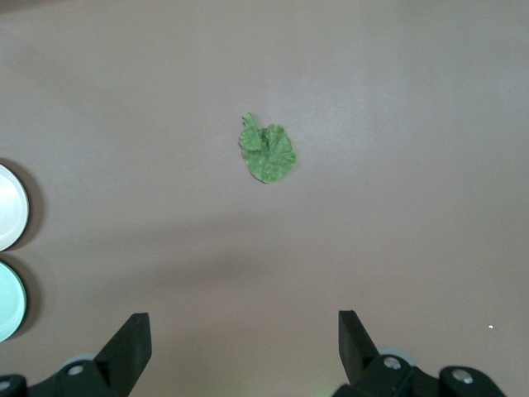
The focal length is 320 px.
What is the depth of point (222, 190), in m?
0.661
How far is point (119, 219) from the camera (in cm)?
66.7
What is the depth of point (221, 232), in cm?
67.1
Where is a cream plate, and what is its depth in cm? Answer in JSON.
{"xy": [10, 208], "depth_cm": 64.4}
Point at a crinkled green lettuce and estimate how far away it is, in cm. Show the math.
Position in the image: (268, 152)
Endpoints: (253, 115), (279, 179)
Apparent size = sqrt((279 - 253)^2 + (179 - 115)^2) = 69 px
True size ≈ 14.0 cm
Depth = focal length * true size / apparent size = 320 * 14.0 / 69 = 64.9 cm
